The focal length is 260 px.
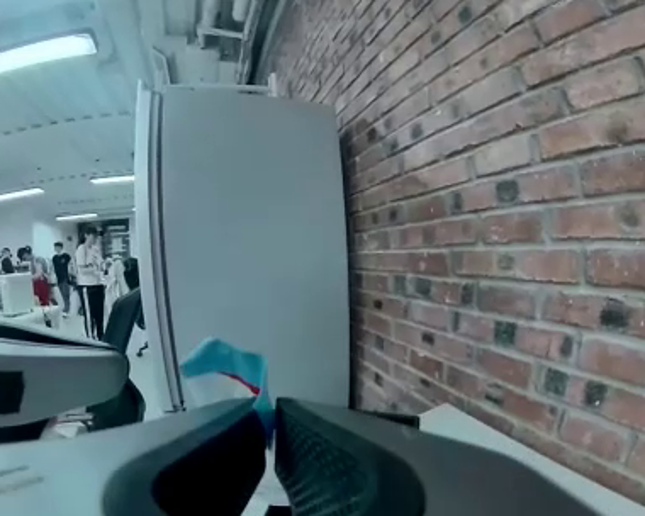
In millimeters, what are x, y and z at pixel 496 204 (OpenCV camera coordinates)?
(294, -91, 404)

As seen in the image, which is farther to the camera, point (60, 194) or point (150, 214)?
point (60, 194)

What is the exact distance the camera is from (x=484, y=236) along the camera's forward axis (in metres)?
0.429

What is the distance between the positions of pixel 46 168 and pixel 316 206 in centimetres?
425.0

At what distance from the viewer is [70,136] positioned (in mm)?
2103

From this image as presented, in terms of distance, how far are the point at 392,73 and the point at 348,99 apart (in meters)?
0.210

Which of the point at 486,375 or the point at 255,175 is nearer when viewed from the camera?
the point at 486,375

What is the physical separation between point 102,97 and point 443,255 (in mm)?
3178

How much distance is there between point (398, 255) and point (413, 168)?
0.670 feet

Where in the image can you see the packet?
(223, 364)

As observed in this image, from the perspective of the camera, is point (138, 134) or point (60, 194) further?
point (60, 194)

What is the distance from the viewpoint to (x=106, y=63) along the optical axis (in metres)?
1.120

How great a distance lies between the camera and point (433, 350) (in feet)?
1.756

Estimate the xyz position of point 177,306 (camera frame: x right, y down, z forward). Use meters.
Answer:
(-0.325, 0.109, 0.512)

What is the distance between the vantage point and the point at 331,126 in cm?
69.7

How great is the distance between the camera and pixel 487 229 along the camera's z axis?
0.422 m

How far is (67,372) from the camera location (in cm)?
6.8

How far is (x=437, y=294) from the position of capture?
52.9 cm
